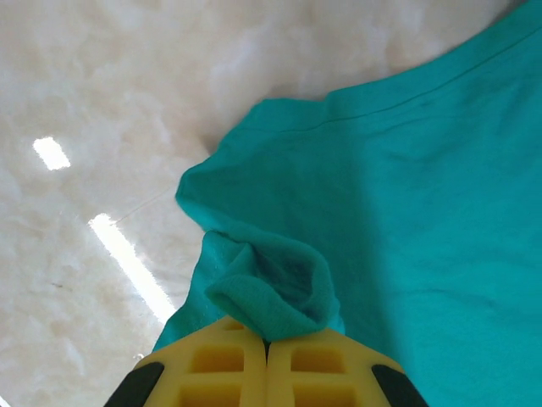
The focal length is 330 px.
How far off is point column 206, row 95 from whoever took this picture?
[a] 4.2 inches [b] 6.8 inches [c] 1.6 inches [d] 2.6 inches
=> b
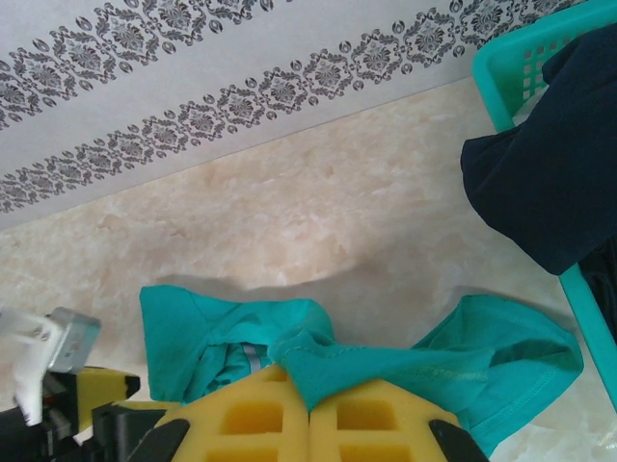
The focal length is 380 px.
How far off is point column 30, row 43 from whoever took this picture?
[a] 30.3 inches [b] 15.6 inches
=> b
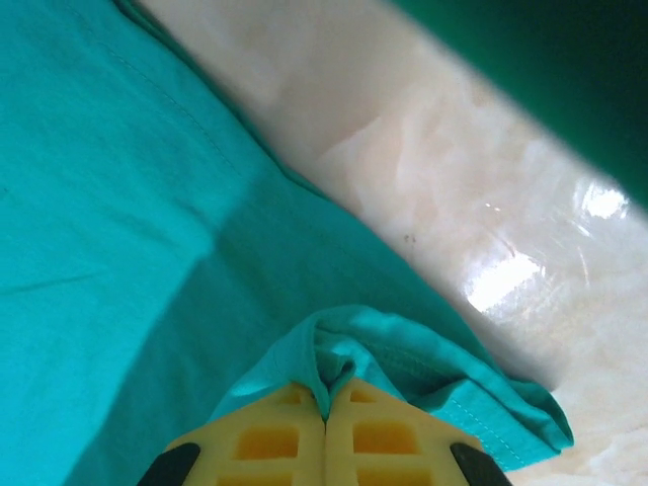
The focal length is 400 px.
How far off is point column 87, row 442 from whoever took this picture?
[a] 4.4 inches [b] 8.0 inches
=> b
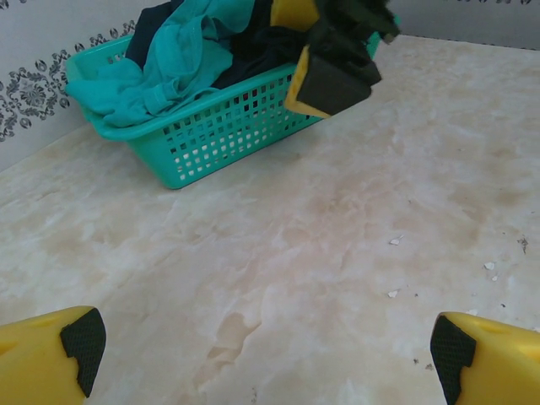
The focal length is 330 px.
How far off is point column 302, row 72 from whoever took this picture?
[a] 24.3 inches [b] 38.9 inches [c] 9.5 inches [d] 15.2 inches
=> c
